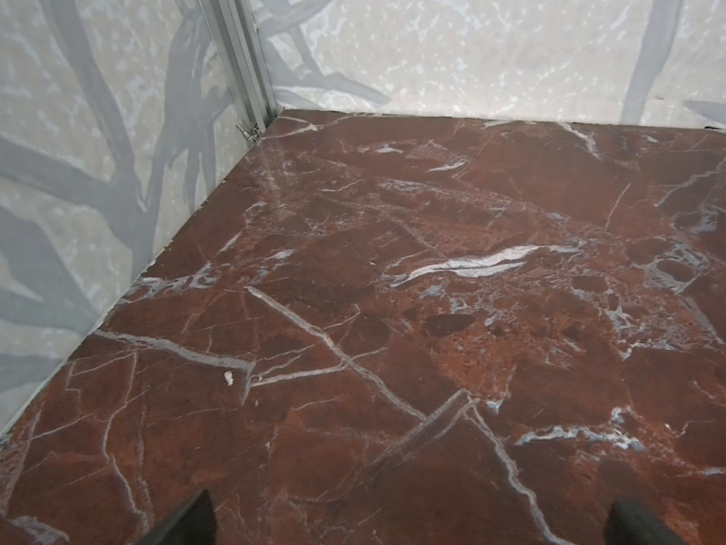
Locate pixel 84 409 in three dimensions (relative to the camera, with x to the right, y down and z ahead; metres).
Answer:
(-0.141, 0.067, 0.223)

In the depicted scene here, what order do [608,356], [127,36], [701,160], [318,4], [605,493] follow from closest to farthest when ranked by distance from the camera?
[605,493] < [608,356] < [701,160] < [127,36] < [318,4]

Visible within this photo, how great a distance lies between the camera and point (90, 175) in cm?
32.3

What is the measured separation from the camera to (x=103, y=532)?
179mm

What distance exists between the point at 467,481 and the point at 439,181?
21.6cm

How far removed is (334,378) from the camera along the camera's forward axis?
0.692 feet

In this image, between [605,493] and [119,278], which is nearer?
[605,493]

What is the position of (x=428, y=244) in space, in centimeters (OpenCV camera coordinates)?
(4.6, -1.8, 27.1)

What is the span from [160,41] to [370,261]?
0.863ft

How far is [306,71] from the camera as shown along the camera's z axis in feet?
1.48

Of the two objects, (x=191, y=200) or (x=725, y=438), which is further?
(x=191, y=200)

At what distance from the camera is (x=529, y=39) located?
1.194 feet

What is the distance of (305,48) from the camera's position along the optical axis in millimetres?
435

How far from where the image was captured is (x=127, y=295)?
0.28 metres

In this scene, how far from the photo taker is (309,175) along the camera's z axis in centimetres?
35.0

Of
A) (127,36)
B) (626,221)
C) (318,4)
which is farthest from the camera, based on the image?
(318,4)

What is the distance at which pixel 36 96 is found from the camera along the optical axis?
28.7 cm

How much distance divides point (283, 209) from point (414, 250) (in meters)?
0.11

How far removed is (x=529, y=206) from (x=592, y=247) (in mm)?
55

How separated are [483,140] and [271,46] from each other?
246 millimetres

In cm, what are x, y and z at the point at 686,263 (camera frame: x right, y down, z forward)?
(20.0, -0.5, 22.8)

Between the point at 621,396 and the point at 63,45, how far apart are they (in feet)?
1.29
